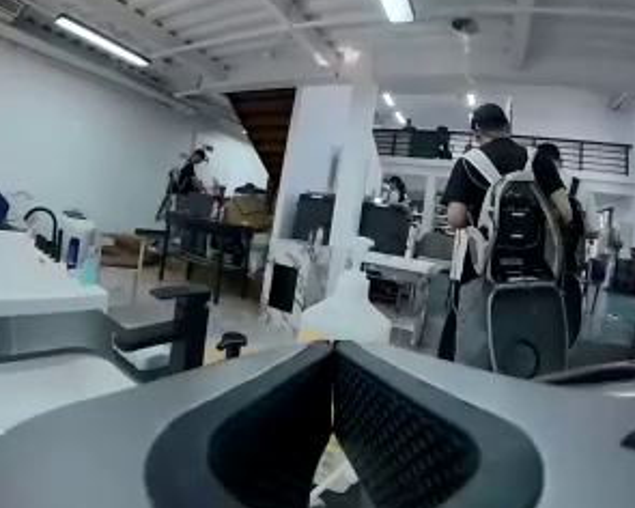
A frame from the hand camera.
Question: Could you estimate how far the surface at column 255, row 244 is from the camera?
Answer: Approximately 3.86m.

Question: Compared with the surface at column 313, row 265, is the surface at column 125, row 334 closer to the camera? Write 1 for yes and 0 for no.
Answer: 1

Question: Any idea how far the surface at column 100, row 89 is from the surface at column 313, row 265?
Answer: About 3.75m apart.

Question: Which has the larger distance to the camera, the surface at column 100, row 89 or the surface at column 425, row 321?
Answer: Looks like the surface at column 100, row 89.

Question: How much distance lies between the surface at column 420, row 37 and the surface at column 255, row 244, point to point?
Answer: Approximately 2.91m.

Question: Depth of the surface at column 420, row 37 from the viewer?
Answer: The depth is 2.55m.

Question: In three-dimensional space, how far apart are the surface at column 364, row 149 and the surface at column 425, row 321?
Answer: It's about 1.79m.

Question: what depth is the surface at column 364, row 149 at
Answer: I'd say 3.13m.

